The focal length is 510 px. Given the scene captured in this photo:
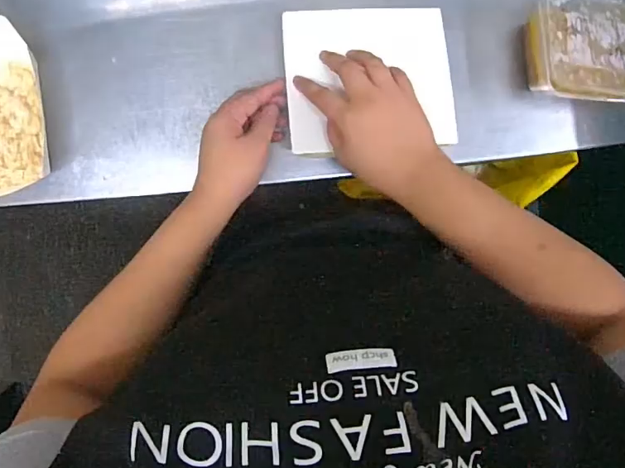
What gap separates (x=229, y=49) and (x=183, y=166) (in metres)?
0.13

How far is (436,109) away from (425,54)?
58 mm

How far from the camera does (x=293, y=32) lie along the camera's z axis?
1.552 ft

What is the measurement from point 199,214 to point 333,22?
234mm

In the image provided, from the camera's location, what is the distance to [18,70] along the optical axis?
18.28 inches

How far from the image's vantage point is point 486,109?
545 millimetres

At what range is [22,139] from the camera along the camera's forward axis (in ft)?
1.52

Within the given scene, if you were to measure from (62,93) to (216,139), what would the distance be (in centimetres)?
21.0

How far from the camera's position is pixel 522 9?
539 mm

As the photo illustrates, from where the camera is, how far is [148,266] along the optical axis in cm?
39.7

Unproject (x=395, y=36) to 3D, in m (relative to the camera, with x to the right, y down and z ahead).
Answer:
(0.086, -0.195, 0.479)

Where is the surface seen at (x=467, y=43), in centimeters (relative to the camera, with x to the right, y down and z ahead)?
(18.2, -21.2, 53.7)

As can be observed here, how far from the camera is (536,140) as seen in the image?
55.0 cm

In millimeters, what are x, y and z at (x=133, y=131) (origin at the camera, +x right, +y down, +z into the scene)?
(-187, -104, 503)

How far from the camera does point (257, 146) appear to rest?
1.442ft

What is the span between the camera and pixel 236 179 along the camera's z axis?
16.76 inches
